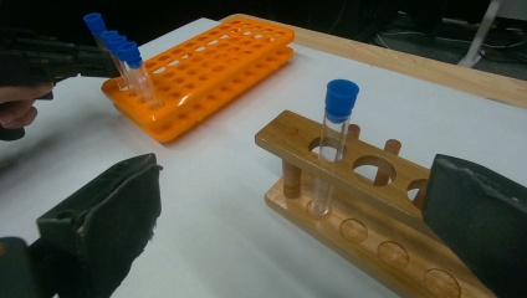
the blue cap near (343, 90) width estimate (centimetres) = 1.4
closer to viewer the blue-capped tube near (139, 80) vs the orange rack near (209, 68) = blue-capped tube
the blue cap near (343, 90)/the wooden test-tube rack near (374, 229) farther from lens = wooden test-tube rack
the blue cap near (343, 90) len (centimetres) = 2.1
